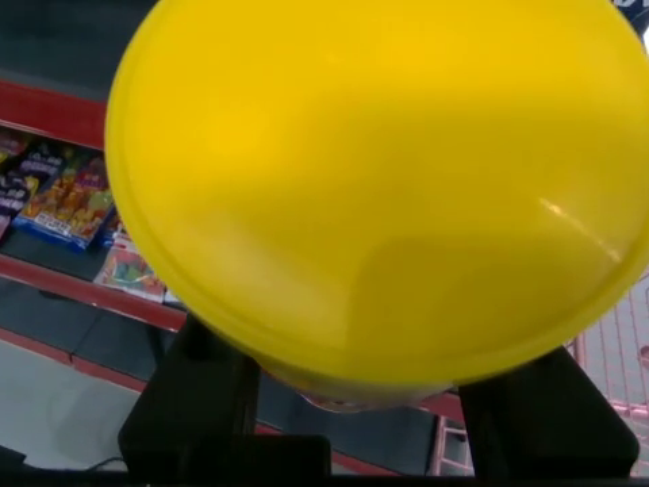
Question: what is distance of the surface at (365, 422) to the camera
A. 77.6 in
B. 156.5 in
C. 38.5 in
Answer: C

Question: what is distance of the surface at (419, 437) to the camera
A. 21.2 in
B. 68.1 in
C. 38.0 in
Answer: C

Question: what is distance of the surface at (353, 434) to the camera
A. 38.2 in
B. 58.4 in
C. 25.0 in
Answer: A

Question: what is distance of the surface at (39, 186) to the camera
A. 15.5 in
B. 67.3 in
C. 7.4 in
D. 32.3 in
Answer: D

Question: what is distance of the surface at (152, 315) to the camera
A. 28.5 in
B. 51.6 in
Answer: A

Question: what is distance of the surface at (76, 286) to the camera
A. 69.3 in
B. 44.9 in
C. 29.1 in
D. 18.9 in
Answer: C

